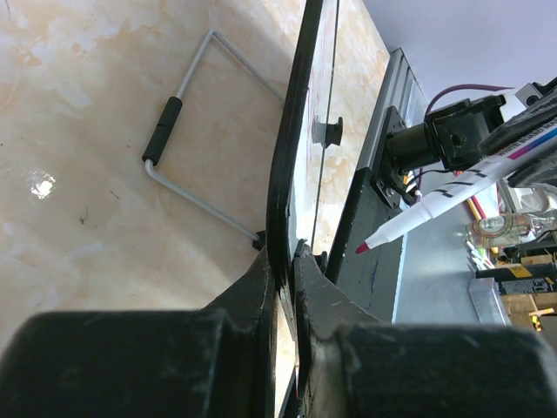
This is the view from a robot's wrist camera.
Based on this photo, what's the distance between the marker seen at (452, 191) and the whiteboard seen at (293, 131) in cm? Answer: Just about 8.4 centimetres.
Does pixel (254, 299) appear closer to the camera than the marker seen at (452, 191) in this picture? Answer yes or no. Answer: Yes
Report the depth value at the whiteboard seen at (293, 131). Measure in cm. Answer: About 8.7 centimetres.
